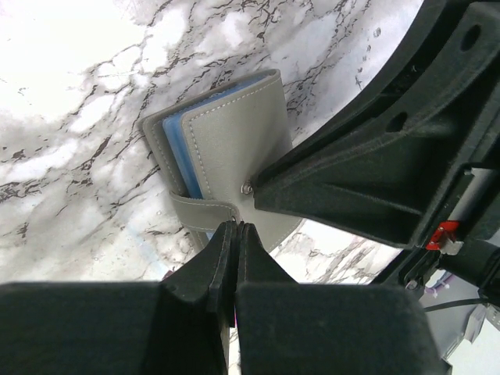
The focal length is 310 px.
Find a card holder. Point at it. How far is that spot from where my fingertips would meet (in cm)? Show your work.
Where the fingertips would meet: at (238, 230), depth: about 14.9 cm
Card holder: at (235, 141), depth: about 15.6 cm
Ahead = object depth - fingertip depth = 15.6 - 14.9 = 0.7 cm
Right of the fingertips: about -0.2 cm
Down from the fingertips: about -4.4 cm
Straight-line distance = sqrt(ahead^2 + right^2 + down^2) = sqrt(0.7^2 + (-0.2)^2 + (-4.4)^2) = 4.5 cm
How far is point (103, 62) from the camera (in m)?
0.135
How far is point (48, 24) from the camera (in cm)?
12.0
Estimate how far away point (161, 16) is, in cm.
14.1
